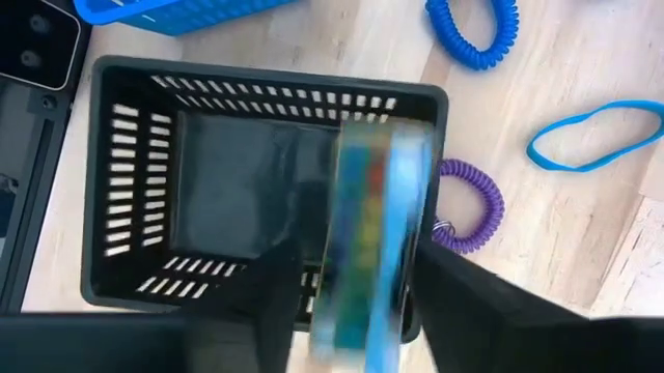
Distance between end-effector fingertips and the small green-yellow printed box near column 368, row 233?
approximately 2.3 cm
